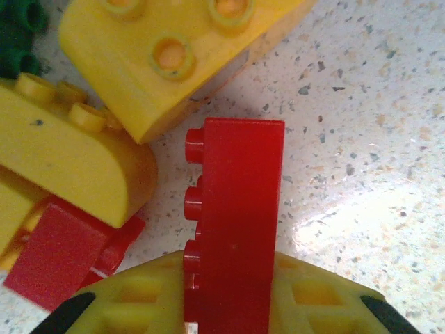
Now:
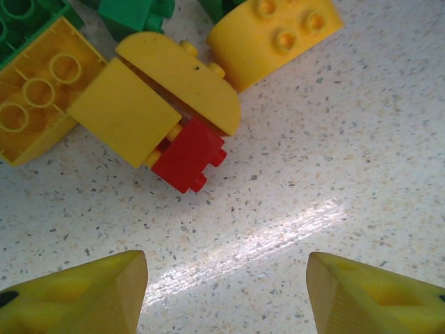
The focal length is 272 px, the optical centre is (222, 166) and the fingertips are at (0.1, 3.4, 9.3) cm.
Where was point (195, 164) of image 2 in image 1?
[66, 274]
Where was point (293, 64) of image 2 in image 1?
[255, 69]
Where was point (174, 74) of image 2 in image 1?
[2, 138]
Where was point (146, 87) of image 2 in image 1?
out of view
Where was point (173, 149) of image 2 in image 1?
[27, 254]
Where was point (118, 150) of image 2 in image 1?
out of view
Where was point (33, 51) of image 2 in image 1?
out of view
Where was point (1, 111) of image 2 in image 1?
out of view
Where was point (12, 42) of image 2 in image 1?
out of view
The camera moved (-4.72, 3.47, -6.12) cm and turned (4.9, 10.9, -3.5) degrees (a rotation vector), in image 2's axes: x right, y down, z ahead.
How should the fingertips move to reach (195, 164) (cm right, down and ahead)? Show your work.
In image 1: (66, 274)
Lens distortion: small
Without the rotation = (66, 274) rotated by (-4.9, -10.9, 3.5) degrees = (-30, 307)
Shift in x = -30 − 195 = -225 px
Pixels from centre = -30 − 222 = -252 px
Depth = (focal length × move right − pixels from centre × move ahead) / shift = (272 × (-4.72) − (-252) × (-6.12)) / (-225) = (-1283.84 − 1542.24) / (-225) = -2826.08 / (-225) = 12.6 cm
Right of the camera = (x − centre x) × depth / focal length = (195 − 222) × 12.6 / 272 = -1.3 cm
Down from the camera = (y − centre y) × depth / focal length = (164 − 166) × 12.6 / 272 = -0.1 cm
From the fingertips = (right, down, depth) − fingertips = (-1.3, -0.1, 12.6) − (0.1, 3.4, 9.3) = (-1.4, -3.5, 3.3) cm
Between the fingers? no
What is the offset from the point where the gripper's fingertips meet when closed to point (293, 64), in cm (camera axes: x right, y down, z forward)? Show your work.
In image 1: (255, 69)
Lens distortion: small
Without the rotation = (255, 69) rotated by (-4.9, -10.9, 3.5) degrees = (208, 96)
Shift in x = 208 − 293 = -85 px
Pixels from centre = 208 − 222 = -14 px
Depth = (focal length × move right − pixels from centre × move ahead) / shift = (272 × (-4.72) − (-14) × (-6.12)) / (-85) = (-1283.84 − 85.68) / (-85) = -1369.52 / (-85) = 16.1 cm
Right of the camera = (x − centre x) × depth / focal length = (293 − 222) × 16.1 / 272 = 4.2 cm
Down from the camera = (y − centre y) × depth / focal length = (64 − 166) × 16.1 / 272 = -6.0 cm
From the fingertips = (right, down, depth) − fingertips = (4.2, -6.0, 16.1) − (0.1, 3.4, 9.3) = (4.1, -9.4, 6.8) cm
Between the fingers? no
